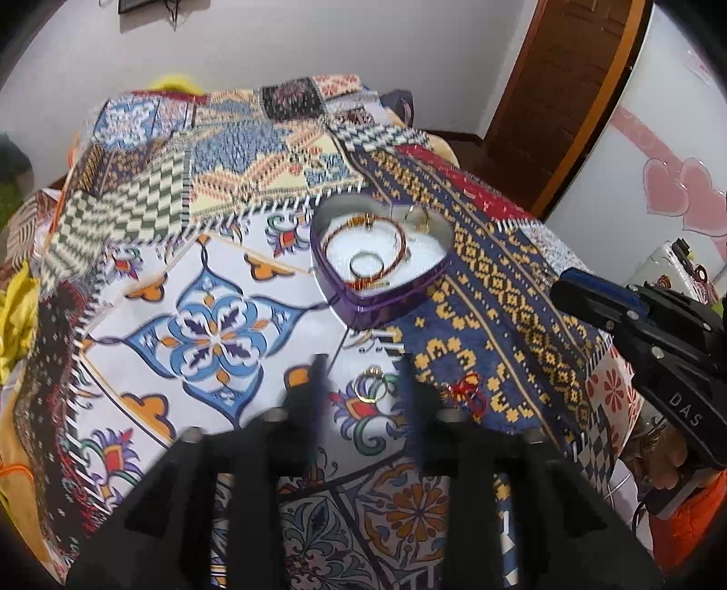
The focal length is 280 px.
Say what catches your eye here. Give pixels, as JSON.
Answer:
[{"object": "small red string charm", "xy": [470, 390]}, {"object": "gold ring", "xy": [371, 389]}]

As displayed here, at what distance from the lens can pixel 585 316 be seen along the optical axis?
10.5 centimetres

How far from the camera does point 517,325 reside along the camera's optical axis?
7.09 inches

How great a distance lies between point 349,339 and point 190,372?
9.8cm

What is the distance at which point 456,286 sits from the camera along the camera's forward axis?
197 mm

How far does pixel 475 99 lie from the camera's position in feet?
5.043

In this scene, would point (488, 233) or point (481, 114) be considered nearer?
point (488, 233)

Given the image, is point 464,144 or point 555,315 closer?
point 555,315

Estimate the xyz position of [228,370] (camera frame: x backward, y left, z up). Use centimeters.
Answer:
(-14.0, 7.7, -4.4)

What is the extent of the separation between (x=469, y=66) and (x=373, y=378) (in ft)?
6.593

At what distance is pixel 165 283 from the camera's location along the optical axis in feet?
0.540

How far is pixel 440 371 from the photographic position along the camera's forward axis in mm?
160

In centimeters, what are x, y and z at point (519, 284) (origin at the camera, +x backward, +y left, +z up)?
(-20.2, -12.5, 0.7)

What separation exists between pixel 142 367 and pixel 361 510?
0.137m

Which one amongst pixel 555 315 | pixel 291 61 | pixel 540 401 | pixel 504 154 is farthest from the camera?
pixel 504 154

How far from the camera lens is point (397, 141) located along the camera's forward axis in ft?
1.232

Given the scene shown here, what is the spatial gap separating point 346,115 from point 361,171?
1.279ft

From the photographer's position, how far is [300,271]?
0.196 metres
